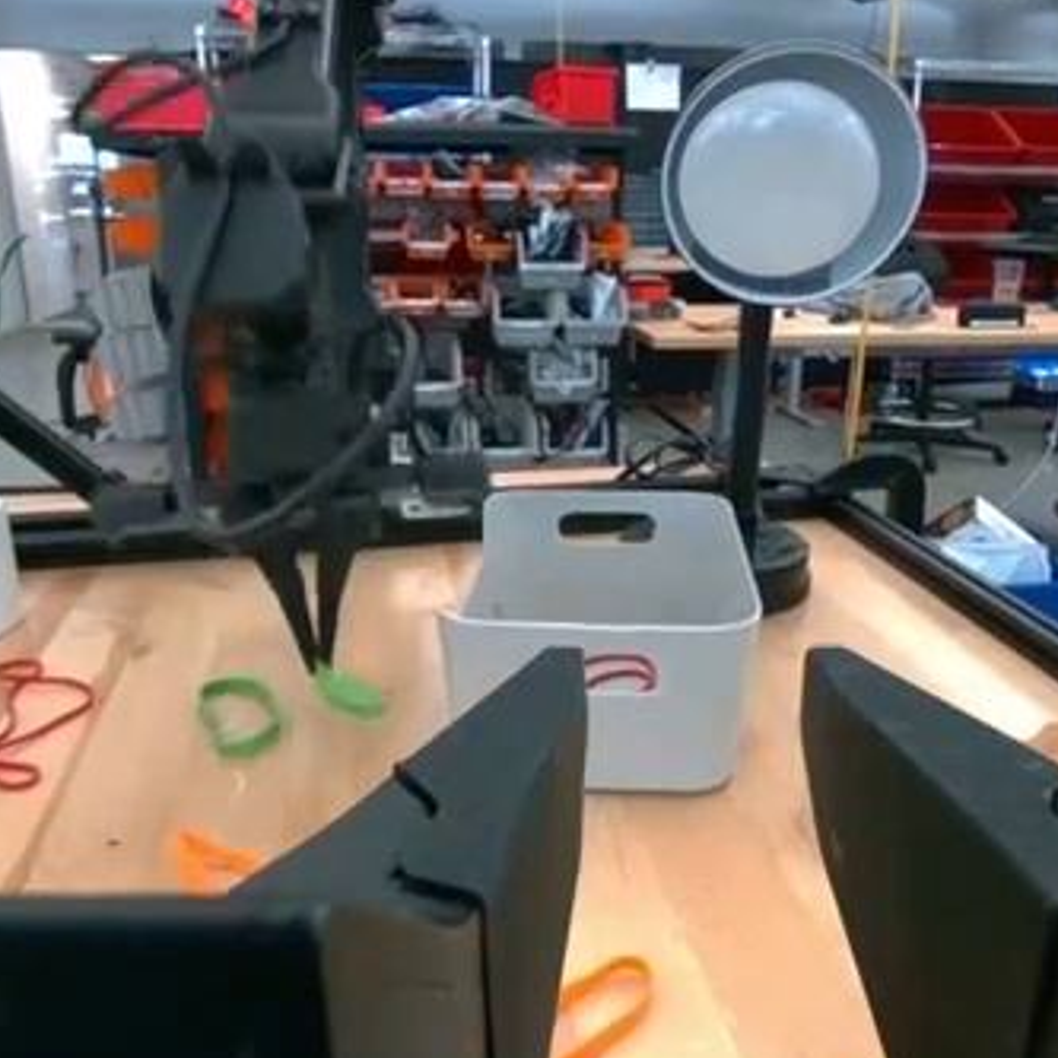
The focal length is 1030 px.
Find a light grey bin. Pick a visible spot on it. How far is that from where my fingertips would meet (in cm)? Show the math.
Where the fingertips would meet: at (690, 689), depth: about 10.9 cm
Light grey bin: at (652, 598), depth: about 60.3 cm
Forward = object depth - fingertip depth = 60.3 - 10.9 = 49.4 cm
Right of the fingertips: about 2.6 cm
Down from the fingertips: about 3.1 cm
Distance = sqrt(forward^2 + right^2 + down^2) = sqrt(49.4^2 + 2.6^2 + 3.1^2) = 49.6 cm
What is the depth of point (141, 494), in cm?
46.4
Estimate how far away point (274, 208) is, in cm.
41.4
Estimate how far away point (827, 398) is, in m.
4.122
